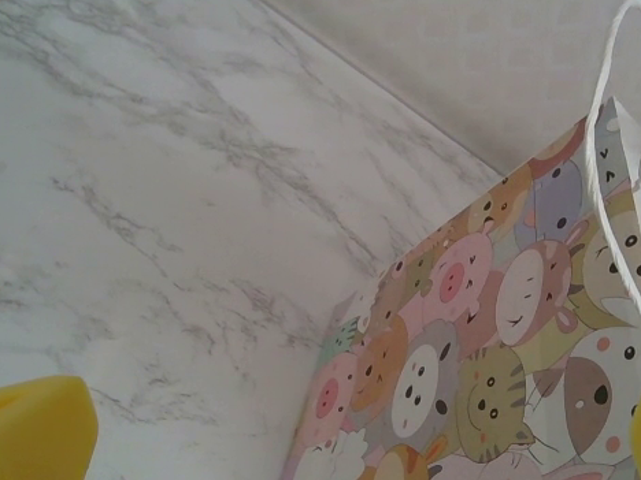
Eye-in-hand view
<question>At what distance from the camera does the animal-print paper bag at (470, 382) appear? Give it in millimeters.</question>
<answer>The animal-print paper bag at (470, 382) sits about 237 millimeters away.</answer>
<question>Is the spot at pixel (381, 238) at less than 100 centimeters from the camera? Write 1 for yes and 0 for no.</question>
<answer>1</answer>
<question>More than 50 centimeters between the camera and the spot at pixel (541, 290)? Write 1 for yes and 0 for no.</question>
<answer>0</answer>
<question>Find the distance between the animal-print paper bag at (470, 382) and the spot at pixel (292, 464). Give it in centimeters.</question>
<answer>About 16.7 centimeters.</answer>
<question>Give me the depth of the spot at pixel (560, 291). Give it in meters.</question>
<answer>Maybe 0.214 meters.</answer>
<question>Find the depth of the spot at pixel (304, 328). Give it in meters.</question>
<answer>It's 0.423 meters away.</answer>
